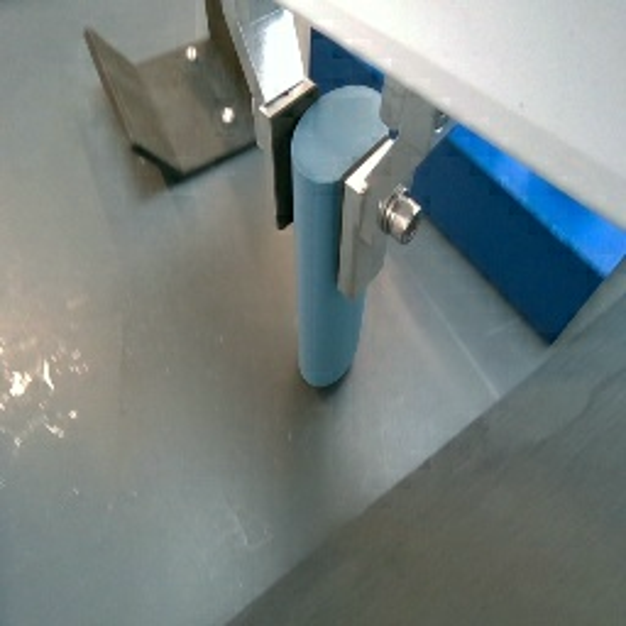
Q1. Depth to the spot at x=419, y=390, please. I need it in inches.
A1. It's 8.2 inches away.

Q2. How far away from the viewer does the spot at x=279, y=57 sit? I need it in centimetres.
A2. About 12.6 centimetres.

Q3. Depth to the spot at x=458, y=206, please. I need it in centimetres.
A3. It's about 23.5 centimetres away.

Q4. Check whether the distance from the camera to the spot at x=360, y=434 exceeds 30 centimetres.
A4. No

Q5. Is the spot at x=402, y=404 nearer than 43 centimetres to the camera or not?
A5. Yes

